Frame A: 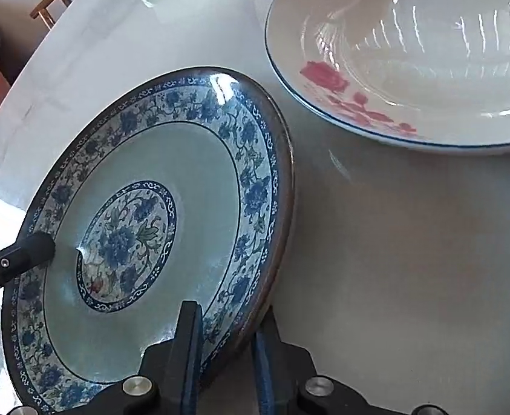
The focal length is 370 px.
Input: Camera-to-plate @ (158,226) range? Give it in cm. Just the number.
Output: 16.9
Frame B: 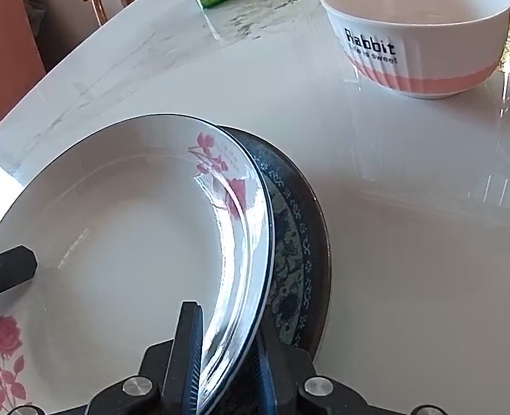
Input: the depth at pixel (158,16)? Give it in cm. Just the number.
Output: 46.8
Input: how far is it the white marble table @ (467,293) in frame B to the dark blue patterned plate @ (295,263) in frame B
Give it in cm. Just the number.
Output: 7.3
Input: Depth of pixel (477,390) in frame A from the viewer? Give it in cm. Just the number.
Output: 8.6
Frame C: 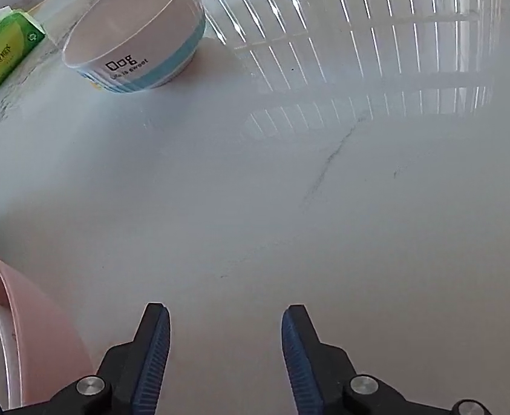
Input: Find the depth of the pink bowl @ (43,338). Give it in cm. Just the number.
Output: 12.2
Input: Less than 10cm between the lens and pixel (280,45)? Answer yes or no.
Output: No.
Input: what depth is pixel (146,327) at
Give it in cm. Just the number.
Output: 10.1
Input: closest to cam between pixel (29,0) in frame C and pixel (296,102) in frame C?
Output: pixel (296,102) in frame C
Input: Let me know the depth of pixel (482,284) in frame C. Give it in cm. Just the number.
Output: 13.4
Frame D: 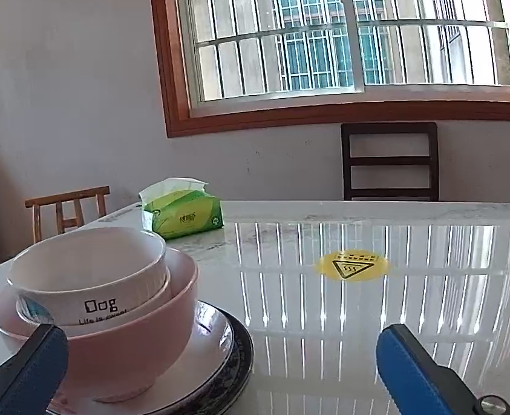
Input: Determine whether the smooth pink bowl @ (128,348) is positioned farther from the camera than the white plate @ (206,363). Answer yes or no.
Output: No.
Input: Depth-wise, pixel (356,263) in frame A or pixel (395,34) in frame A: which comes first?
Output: pixel (356,263) in frame A
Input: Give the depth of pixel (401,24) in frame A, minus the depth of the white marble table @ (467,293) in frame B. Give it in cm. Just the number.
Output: 3.1
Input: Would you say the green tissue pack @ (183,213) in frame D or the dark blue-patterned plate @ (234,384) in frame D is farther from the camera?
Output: green tissue pack
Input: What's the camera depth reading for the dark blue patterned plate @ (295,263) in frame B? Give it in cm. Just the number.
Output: 13.1
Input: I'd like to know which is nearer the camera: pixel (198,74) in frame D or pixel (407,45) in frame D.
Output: pixel (407,45) in frame D
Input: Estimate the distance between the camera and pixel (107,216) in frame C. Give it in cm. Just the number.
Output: 23.3
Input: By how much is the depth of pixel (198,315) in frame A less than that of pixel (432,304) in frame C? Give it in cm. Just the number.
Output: 2.8
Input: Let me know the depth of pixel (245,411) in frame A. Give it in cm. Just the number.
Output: 11.8
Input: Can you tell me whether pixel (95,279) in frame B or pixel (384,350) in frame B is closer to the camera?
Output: pixel (384,350) in frame B
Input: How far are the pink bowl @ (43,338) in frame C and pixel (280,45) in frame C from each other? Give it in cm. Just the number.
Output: 22.6
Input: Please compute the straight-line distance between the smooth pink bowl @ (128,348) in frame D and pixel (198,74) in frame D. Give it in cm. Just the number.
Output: 156.8
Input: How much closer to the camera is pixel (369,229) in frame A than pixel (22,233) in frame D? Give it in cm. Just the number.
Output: 180.5
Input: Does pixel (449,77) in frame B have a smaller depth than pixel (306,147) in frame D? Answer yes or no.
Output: Yes.
